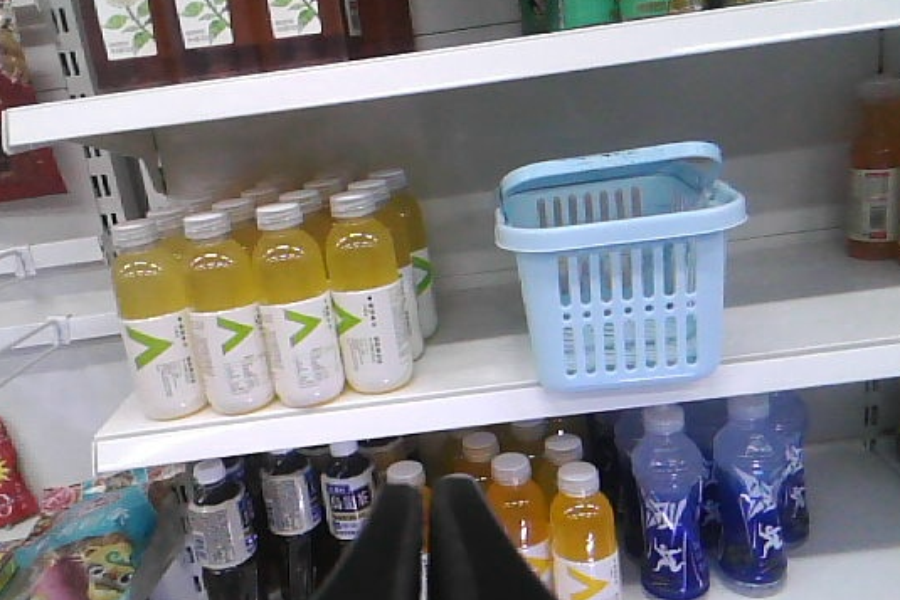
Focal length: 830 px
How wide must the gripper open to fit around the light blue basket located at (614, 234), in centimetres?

around 15.9cm

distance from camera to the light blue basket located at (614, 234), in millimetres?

around 637mm

